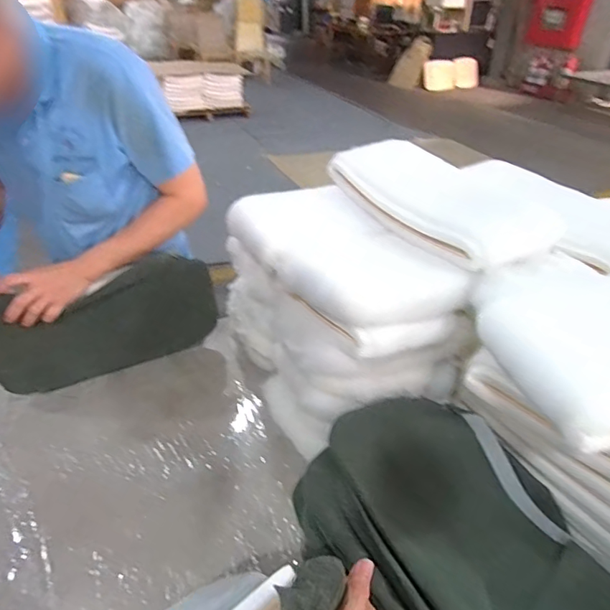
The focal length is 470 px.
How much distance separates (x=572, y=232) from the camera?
2.708 feet

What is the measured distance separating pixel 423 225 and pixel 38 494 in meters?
0.804

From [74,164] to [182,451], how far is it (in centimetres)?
56.8

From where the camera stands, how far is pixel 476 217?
89.5 centimetres

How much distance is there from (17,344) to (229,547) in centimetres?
54.5

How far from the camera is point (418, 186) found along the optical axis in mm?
967

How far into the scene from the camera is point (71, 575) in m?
0.697

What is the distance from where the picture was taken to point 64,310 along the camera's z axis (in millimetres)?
892

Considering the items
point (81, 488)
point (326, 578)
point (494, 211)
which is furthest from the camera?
point (494, 211)

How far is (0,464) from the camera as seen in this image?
828 millimetres

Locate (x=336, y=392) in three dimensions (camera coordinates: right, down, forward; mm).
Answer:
(51, 139, 752)

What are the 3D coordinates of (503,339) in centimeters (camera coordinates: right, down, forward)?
(23.2, 4.1, 55.2)

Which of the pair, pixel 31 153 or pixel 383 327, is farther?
pixel 31 153

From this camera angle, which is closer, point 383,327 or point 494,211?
point 383,327

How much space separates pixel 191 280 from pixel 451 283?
55.6 centimetres

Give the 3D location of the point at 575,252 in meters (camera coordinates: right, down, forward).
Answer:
(0.447, -0.086, 0.776)

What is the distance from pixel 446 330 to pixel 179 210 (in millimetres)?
566

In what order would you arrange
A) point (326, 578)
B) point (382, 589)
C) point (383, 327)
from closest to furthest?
point (326, 578) → point (382, 589) → point (383, 327)

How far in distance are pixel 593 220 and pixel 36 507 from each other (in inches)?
42.27

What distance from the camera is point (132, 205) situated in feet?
3.073

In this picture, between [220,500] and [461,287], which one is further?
[220,500]

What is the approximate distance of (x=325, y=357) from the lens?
725 millimetres

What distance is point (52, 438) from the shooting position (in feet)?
2.892
